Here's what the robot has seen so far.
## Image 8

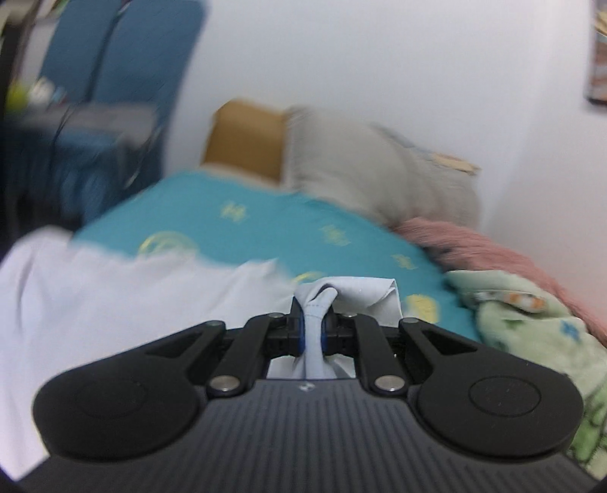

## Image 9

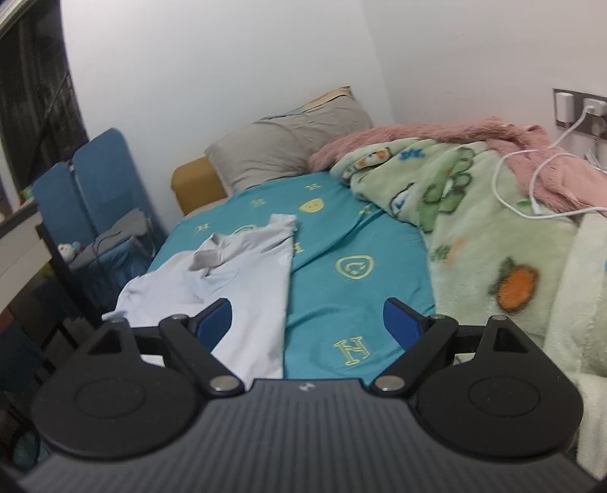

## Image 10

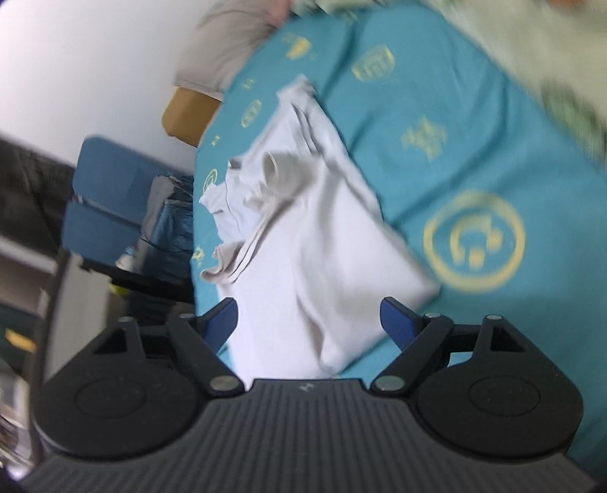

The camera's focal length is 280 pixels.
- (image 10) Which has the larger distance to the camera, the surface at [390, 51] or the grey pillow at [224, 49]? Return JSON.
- {"result": "grey pillow at [224, 49]"}
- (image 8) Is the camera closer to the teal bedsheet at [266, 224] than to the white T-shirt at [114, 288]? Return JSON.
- {"result": false}
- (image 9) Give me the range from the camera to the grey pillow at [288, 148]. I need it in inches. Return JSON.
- {"result_in": 41.7}
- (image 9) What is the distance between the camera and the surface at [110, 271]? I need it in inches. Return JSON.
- {"result_in": 37.5}
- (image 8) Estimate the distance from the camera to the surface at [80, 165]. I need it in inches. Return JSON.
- {"result_in": 20.5}
